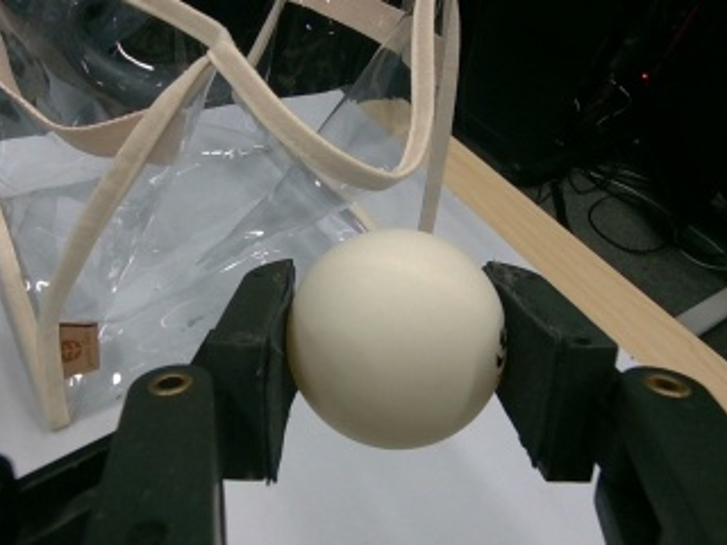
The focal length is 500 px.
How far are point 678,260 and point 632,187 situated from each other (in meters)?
0.341

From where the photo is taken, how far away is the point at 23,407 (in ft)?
0.837

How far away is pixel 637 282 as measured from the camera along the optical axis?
1.416 meters

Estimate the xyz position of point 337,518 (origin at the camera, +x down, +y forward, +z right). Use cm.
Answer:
(12.3, 24.6, -1.3)

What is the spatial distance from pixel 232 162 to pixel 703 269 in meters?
1.569

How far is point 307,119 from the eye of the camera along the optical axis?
0.505 m

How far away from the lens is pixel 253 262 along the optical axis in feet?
1.166

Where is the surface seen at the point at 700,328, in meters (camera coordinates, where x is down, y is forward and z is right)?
(0.144, 1.295, 0.872)

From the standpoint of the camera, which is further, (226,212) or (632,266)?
(632,266)

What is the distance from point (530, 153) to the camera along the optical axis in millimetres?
1607

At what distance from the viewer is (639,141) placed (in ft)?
5.929

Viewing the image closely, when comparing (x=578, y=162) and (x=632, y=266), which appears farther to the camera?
(x=578, y=162)

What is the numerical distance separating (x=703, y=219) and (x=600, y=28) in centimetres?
73.4

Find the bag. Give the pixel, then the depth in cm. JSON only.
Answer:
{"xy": [198, 185], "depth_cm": 40.4}

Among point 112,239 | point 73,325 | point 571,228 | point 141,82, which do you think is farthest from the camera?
point 571,228

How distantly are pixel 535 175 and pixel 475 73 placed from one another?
0.384 m

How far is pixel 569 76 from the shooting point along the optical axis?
1.432 metres

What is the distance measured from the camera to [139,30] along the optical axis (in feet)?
1.084

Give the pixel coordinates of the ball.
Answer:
(396, 339)
